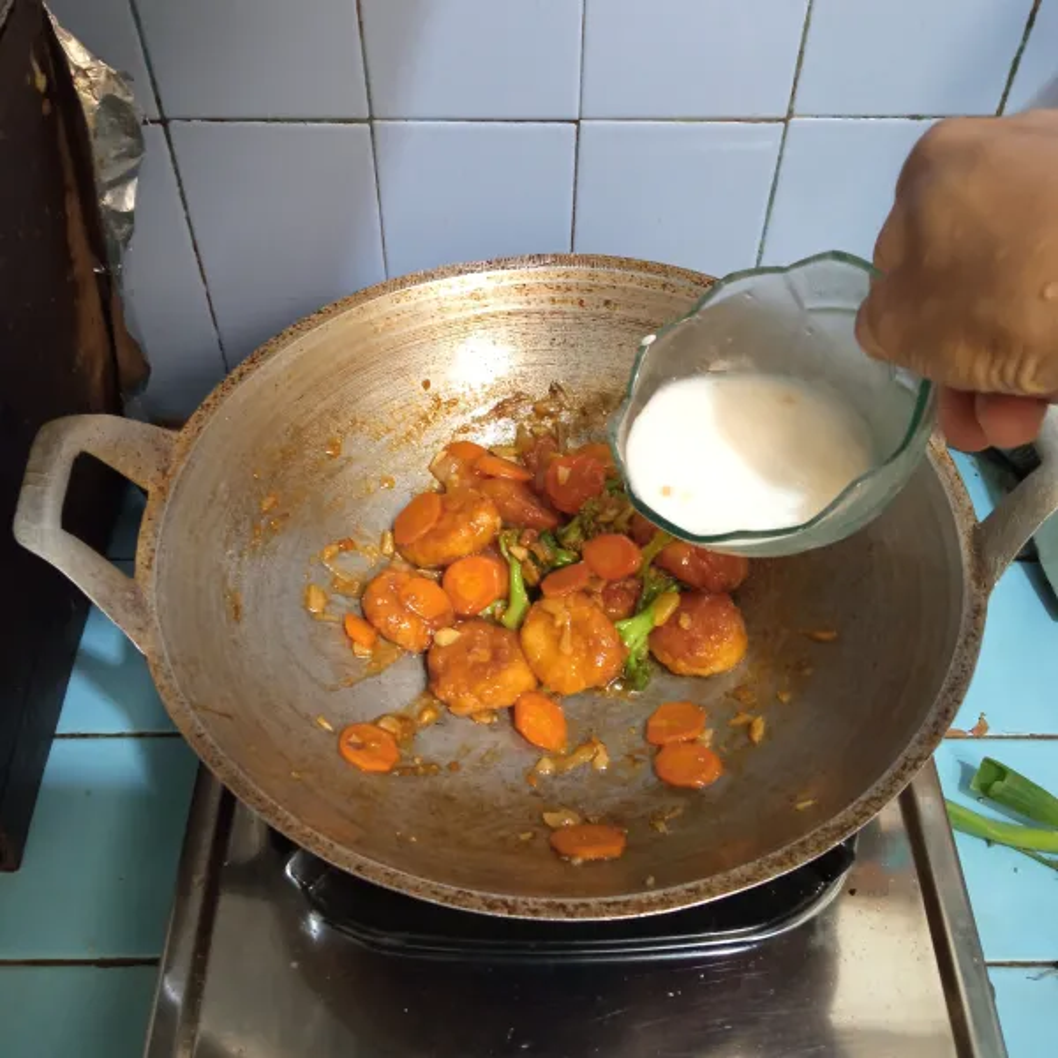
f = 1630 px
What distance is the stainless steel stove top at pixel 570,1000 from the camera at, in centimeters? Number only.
61.5
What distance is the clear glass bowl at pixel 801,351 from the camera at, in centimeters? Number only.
63.3
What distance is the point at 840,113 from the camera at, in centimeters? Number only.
72.2
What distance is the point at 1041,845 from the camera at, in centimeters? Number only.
69.0
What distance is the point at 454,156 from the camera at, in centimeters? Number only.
73.1
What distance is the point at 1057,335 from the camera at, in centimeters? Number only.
46.6
